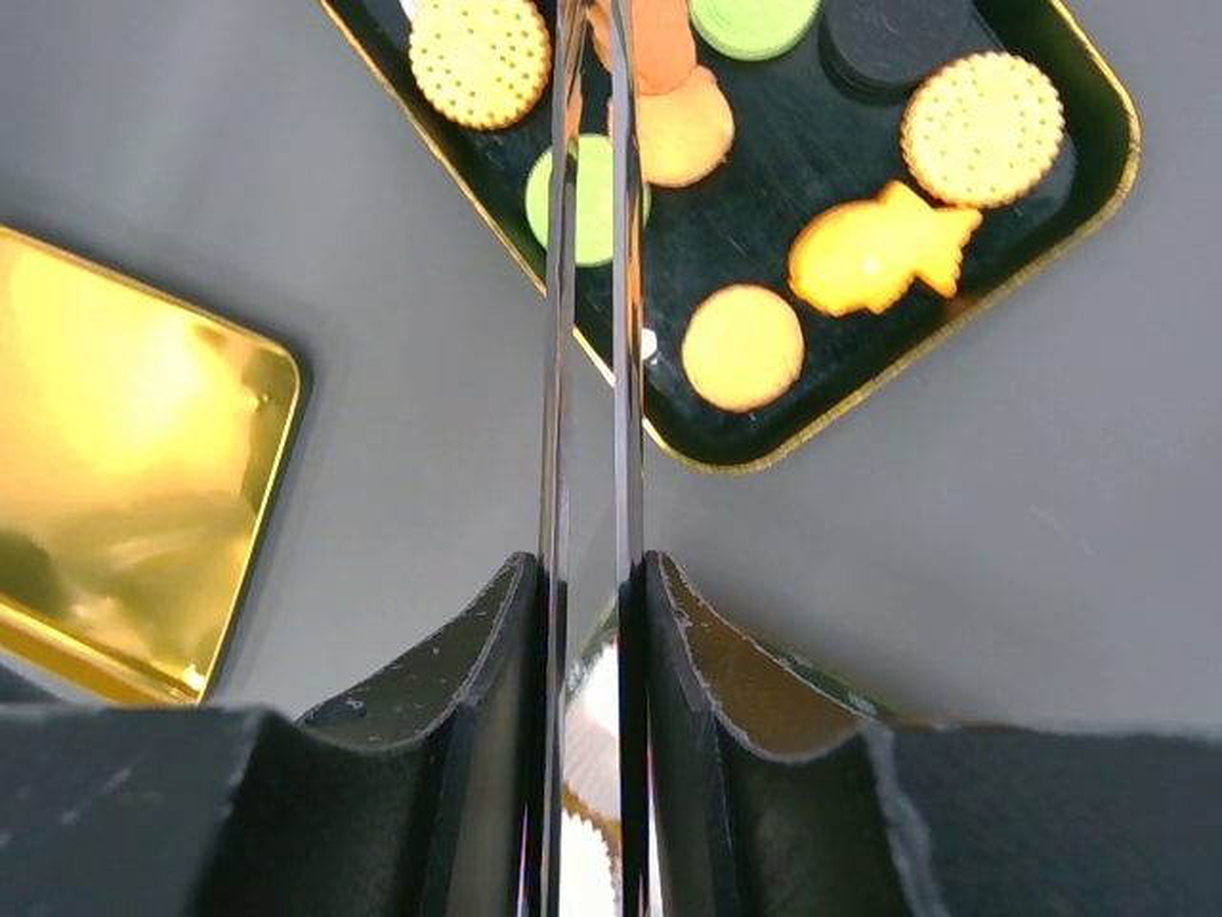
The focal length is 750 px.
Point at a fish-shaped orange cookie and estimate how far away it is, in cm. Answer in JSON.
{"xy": [860, 256], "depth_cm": 24.8}
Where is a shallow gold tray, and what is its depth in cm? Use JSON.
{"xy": [149, 411], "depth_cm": 31.3}
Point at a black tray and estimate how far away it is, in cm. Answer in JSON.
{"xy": [812, 151], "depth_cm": 26.1}
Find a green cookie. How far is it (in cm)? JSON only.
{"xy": [749, 29], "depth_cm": 25.0}
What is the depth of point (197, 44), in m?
0.290
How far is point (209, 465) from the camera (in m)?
0.313
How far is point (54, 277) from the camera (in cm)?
31.1
